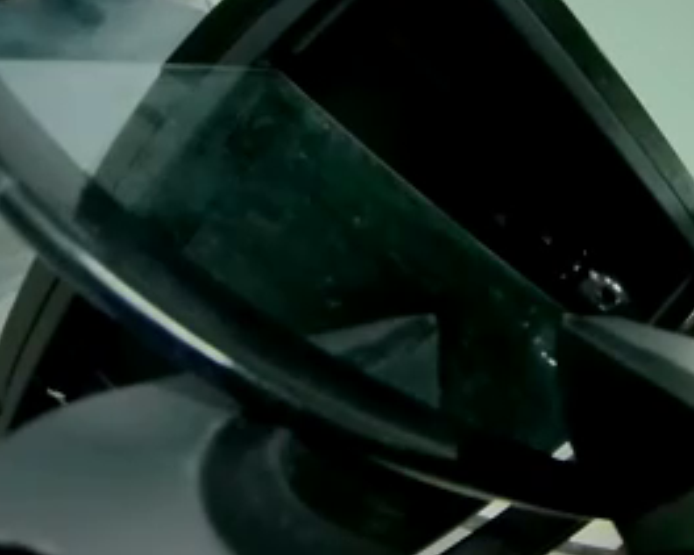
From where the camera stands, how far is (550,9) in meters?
0.154

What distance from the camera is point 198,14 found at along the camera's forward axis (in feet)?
2.000

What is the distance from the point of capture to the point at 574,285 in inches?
11.33

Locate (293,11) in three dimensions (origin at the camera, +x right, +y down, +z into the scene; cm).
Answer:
(-3.4, -12.3, 17.0)

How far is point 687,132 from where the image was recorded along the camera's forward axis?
0.860m

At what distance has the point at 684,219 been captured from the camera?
0.691ft

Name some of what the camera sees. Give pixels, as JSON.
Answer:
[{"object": "glass", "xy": [306, 227]}, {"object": "fridge", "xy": [513, 109]}]

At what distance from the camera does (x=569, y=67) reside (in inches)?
6.67

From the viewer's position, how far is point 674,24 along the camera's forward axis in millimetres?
712

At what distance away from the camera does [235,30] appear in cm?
17.5
